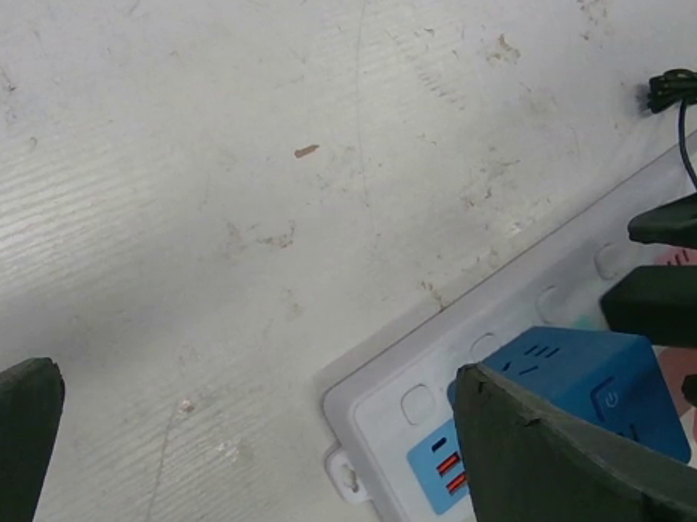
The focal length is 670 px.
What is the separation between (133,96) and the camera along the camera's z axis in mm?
268

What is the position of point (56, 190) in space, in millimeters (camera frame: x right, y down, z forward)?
(-115, -28, 253)

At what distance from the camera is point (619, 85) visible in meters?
0.390

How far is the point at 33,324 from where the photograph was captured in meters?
0.246

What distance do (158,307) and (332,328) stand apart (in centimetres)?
8.0

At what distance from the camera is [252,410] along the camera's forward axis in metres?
0.285

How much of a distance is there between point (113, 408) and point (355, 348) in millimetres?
112

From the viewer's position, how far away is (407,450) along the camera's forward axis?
0.284 m

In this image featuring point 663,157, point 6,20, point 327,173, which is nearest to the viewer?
point 6,20

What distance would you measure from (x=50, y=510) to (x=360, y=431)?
128mm

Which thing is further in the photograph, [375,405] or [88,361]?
[375,405]

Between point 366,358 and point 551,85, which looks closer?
point 366,358

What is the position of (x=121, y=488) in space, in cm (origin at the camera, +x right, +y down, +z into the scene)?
(-9.3, 9.3, 25.8)

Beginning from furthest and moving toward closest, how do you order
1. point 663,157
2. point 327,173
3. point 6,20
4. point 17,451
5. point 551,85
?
1. point 663,157
2. point 551,85
3. point 327,173
4. point 6,20
5. point 17,451

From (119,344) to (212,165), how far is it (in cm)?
8.4

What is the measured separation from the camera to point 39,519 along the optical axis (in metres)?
0.243

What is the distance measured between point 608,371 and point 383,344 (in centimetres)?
10.0

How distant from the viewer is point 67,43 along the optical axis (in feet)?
0.844

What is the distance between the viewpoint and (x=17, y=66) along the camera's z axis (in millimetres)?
248

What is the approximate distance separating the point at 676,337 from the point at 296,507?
0.185 metres

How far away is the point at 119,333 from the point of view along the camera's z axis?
0.857 feet

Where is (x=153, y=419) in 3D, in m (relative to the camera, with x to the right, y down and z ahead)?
(-0.081, 0.066, 0.266)

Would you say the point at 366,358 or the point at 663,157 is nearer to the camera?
the point at 366,358
